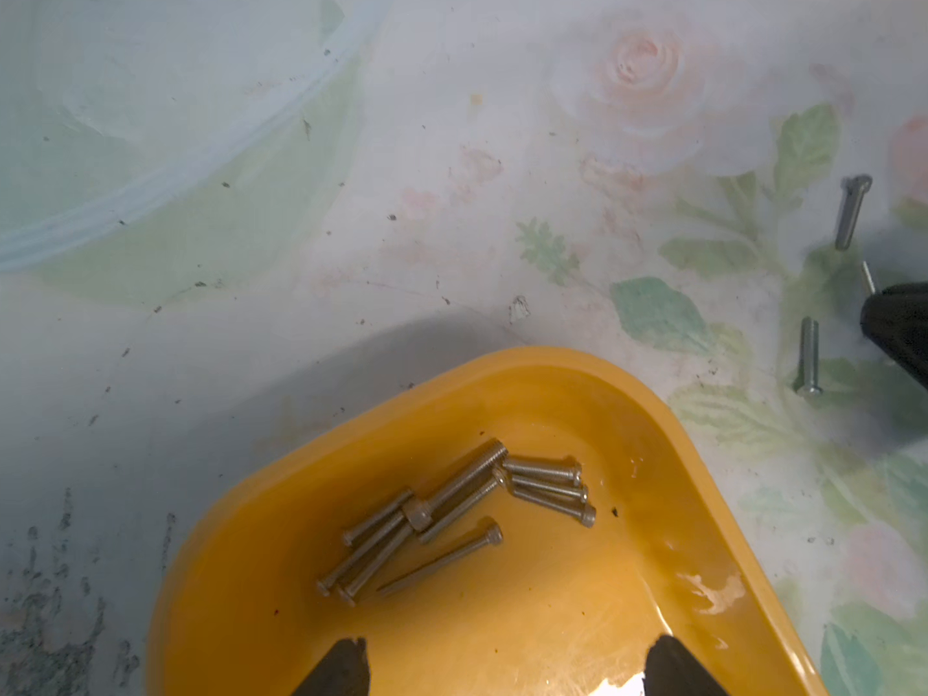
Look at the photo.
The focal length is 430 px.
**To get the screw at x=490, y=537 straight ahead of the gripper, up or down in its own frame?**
down

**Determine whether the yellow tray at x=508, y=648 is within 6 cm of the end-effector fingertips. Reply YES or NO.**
NO

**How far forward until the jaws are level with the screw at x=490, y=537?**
2.9 in

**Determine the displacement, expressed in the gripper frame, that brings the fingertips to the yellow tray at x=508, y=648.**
right 0.1 in / down 3.1 in / forward 2.1 in

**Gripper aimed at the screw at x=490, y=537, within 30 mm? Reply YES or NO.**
NO

